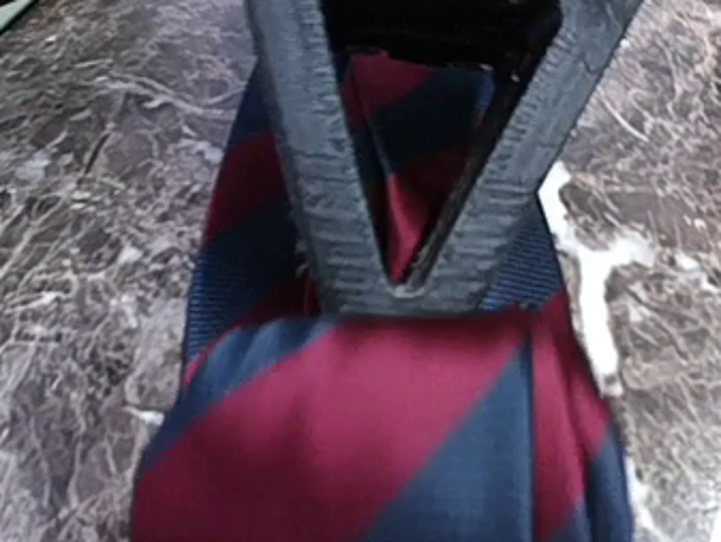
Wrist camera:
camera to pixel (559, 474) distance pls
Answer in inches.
3.0 inches.
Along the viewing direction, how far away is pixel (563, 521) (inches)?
3.0 inches.
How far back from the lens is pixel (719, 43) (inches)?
8.0 inches.
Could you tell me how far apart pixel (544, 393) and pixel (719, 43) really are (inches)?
6.9 inches.
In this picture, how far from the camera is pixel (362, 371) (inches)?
3.3 inches.
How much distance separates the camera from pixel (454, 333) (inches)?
3.4 inches.
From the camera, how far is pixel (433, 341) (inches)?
3.4 inches.
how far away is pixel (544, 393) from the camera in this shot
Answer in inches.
3.2 inches.
